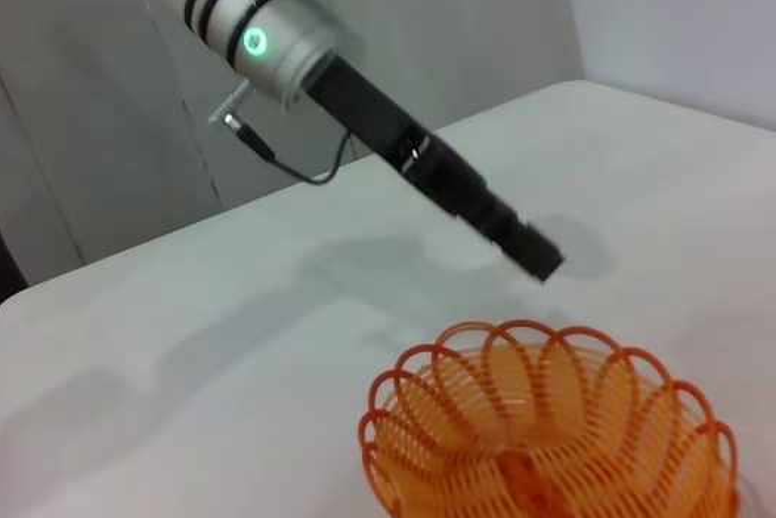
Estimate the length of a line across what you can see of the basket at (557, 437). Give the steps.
Actual size ~ 16.6 cm
Opposite edges: (359, 431), (729, 431)
Size in the image = 729 - 359 = 370 px
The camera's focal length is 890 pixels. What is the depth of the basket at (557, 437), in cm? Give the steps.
Distance = focal length * actual size / size in the image = 890 * 16.6 / 370 = 39.9 cm
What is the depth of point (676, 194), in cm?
64.6
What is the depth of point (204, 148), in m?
2.165
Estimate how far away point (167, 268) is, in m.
0.754
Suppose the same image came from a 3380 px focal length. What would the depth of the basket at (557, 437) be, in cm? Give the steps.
Distance = focal length * actual size / size in the image = 3380 * 16.6 / 370 = 151.6 cm
